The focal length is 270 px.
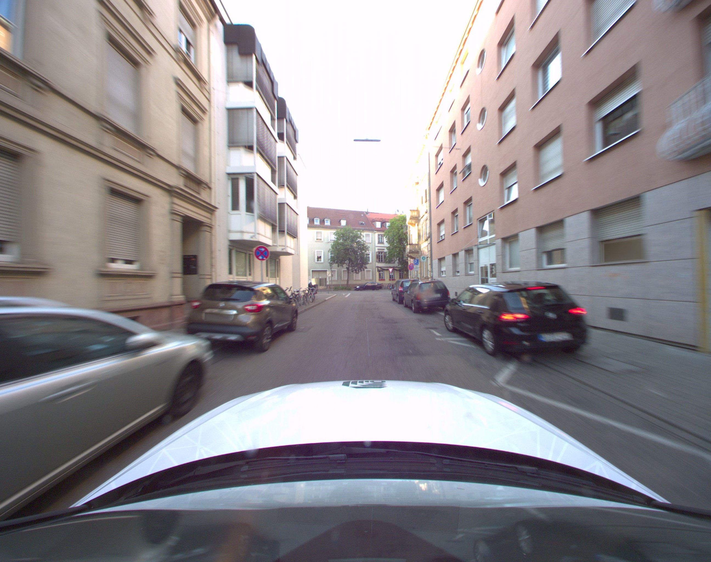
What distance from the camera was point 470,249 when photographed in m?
15.0

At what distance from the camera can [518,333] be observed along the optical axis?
4.78 meters

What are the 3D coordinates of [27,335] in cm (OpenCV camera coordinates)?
(-220, 37, 176)

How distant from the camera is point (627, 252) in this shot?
6.48m

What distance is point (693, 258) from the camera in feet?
15.5

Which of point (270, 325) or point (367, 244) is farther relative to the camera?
point (367, 244)

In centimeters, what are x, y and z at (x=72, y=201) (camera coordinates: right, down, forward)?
(-592, -158, 547)

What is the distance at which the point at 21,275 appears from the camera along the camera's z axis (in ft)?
15.2

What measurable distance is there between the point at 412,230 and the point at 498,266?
21.5 meters

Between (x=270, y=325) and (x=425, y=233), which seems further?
(x=425, y=233)

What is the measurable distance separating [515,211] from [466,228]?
4.89m

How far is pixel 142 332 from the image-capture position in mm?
2542

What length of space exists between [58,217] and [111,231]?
1.24 m

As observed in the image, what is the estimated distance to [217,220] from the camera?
10966 millimetres

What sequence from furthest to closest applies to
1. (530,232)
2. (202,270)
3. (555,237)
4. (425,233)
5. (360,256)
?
(360,256) → (425,233) → (202,270) → (530,232) → (555,237)

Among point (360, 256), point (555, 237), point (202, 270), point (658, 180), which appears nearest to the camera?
point (658, 180)

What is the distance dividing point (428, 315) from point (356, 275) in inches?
1705

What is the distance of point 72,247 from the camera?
214 inches

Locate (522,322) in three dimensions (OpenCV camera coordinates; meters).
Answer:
(2.94, 0.76, 4.82)

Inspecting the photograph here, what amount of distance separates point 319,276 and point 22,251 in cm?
4759

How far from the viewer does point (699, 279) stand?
4.64 meters

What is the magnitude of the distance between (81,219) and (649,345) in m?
11.8

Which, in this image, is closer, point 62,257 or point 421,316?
point 62,257
